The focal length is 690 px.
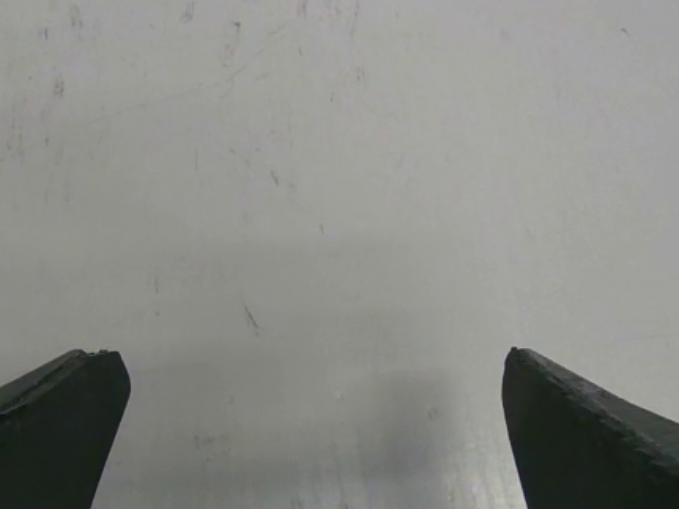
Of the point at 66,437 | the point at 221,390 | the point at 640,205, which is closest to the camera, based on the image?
the point at 66,437

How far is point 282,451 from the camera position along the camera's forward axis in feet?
0.594

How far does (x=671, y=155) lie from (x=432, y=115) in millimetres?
74

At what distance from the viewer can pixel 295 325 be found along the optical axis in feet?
0.629

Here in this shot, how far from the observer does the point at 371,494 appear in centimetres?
17.9

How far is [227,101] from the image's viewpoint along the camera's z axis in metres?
0.213

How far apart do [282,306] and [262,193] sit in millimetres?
35

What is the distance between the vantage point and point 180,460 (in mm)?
179

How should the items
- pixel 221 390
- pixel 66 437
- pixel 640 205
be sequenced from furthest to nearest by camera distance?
pixel 640 205
pixel 221 390
pixel 66 437

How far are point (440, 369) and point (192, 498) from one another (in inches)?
2.96

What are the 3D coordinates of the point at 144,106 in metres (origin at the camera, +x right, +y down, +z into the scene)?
(-0.060, -0.046, 0.211)

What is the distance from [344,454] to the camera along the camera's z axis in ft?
0.596

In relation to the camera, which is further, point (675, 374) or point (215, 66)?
point (215, 66)

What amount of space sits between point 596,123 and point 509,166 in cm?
3.2

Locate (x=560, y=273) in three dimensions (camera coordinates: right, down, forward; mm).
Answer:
(63, 6, 200)

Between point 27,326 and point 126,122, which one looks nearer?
point 27,326

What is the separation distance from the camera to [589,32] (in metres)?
0.227

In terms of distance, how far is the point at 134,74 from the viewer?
0.214 m

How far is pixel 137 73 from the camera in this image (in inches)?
8.44

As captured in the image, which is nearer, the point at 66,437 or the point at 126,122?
the point at 66,437

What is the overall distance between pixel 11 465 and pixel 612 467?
0.087 meters

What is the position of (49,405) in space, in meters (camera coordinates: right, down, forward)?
(-0.049, 0.025, 0.112)

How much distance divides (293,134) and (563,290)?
0.302ft
